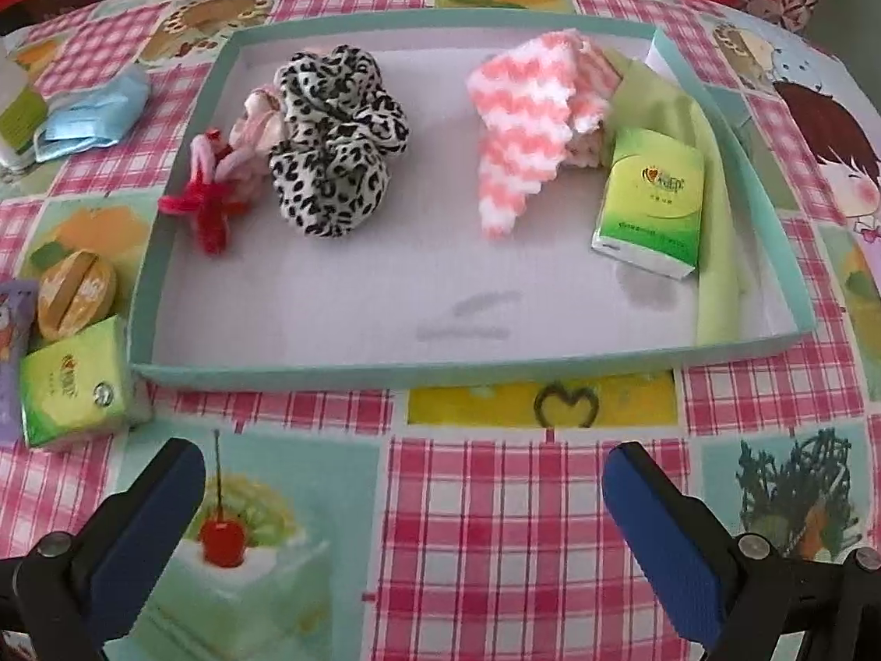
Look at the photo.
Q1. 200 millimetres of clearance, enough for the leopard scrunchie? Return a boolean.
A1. true

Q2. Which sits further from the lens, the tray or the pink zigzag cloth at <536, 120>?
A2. the pink zigzag cloth

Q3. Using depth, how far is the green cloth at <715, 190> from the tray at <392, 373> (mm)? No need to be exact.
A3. 174 millimetres

